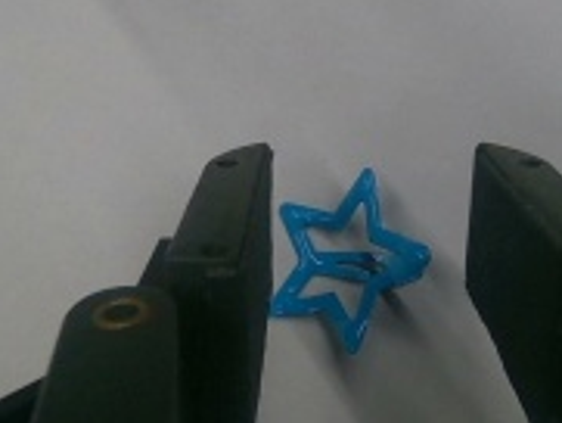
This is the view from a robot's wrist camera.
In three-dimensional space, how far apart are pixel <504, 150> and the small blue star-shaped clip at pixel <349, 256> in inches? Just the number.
1.6
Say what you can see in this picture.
A blue star-shaped clip lies on a plain pale surface between two dark gripper fingers.
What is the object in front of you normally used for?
It looks like a clip for holding hair in place.
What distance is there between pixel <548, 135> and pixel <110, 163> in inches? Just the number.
3.4
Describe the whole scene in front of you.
My two dark gripper fingers are open on either side of a shiny blue, star-shaped clip with an open centre. It rests on a plain, pale grey surface and casts a soft shadow. Nothing else is lying on the surface in view.
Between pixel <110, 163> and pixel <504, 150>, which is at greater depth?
pixel <110, 163>
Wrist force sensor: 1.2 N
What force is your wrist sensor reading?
1.2 N
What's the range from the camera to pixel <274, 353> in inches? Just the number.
4.8
